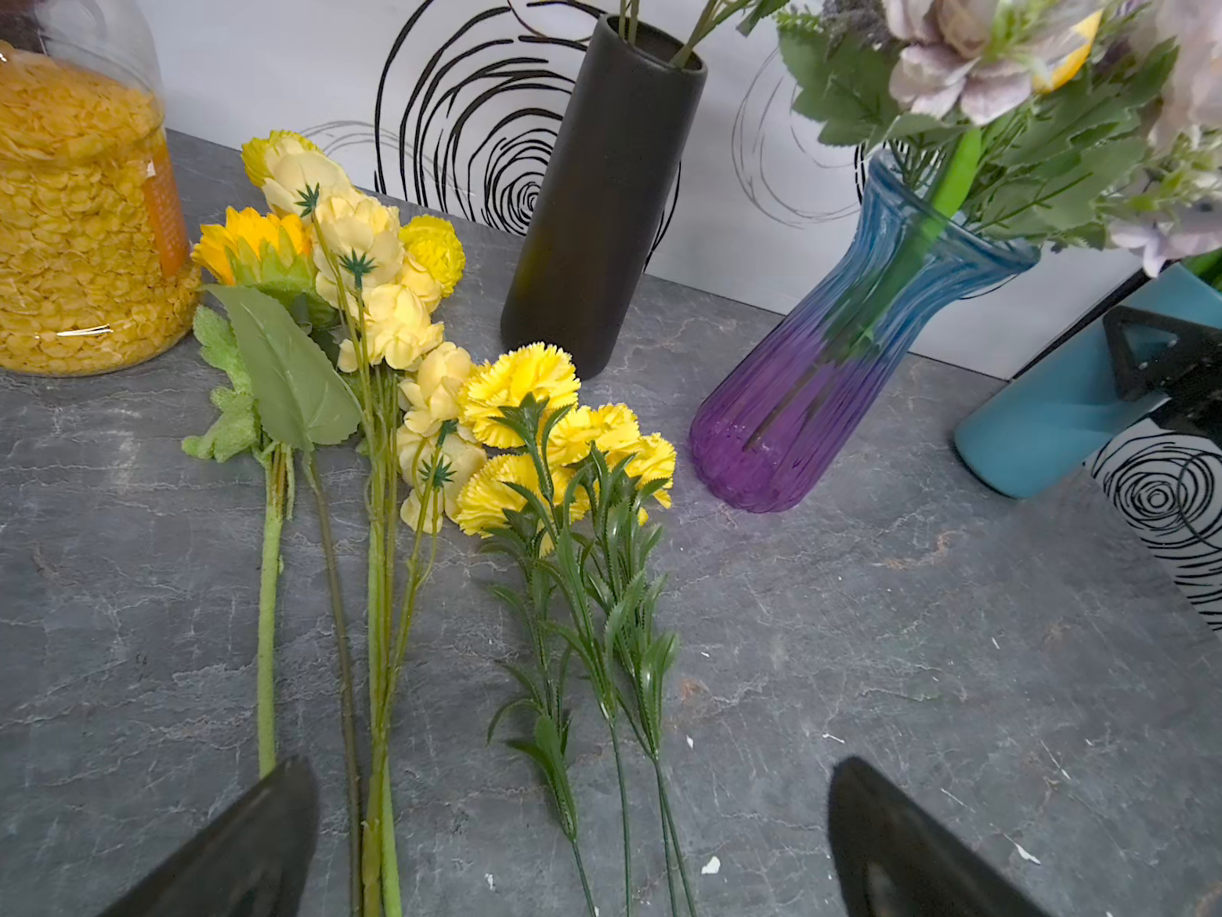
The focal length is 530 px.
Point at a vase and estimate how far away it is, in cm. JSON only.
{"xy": [776, 422], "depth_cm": 36.6}
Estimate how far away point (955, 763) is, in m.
0.346
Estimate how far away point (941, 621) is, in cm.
41.9
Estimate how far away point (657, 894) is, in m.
0.250
